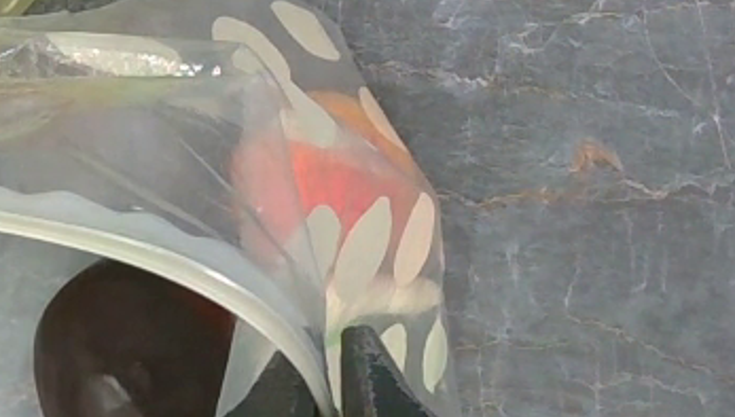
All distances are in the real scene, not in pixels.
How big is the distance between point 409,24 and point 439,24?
1.2cm

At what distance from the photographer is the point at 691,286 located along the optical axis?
1.191 feet

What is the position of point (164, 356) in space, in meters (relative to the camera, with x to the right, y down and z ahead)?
(-0.058, 0.043, 0.259)

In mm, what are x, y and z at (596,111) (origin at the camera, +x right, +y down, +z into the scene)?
(89, -38, 362)

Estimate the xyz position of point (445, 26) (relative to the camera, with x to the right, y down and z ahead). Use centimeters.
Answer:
(3.0, -7.0, 35.6)

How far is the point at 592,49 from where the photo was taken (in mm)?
363

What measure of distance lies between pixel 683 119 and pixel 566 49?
5.4 cm

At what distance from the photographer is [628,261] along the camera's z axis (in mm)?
360

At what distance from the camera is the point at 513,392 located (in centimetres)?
35.1

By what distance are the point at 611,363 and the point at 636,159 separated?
0.263 ft

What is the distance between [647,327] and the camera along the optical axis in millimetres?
360

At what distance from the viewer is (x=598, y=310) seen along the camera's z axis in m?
0.357

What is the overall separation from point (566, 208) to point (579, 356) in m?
0.058

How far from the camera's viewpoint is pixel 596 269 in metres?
0.358

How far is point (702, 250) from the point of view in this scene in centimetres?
36.4

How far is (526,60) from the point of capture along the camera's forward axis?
0.359 m
